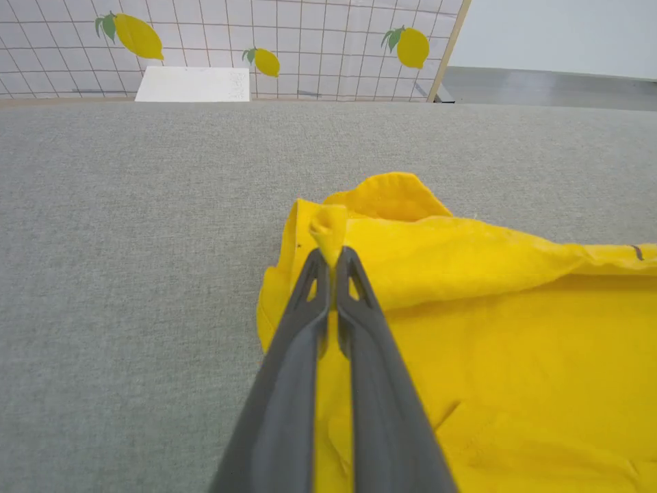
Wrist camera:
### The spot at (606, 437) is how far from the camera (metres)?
about 0.164 m

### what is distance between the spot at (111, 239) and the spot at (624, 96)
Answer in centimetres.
about 163.7 cm

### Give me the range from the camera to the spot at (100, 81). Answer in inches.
about 27.7 in

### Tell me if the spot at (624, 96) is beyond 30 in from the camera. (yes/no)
yes

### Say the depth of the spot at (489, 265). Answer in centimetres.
about 16.8 cm

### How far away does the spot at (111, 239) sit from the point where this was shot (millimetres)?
about 198 mm

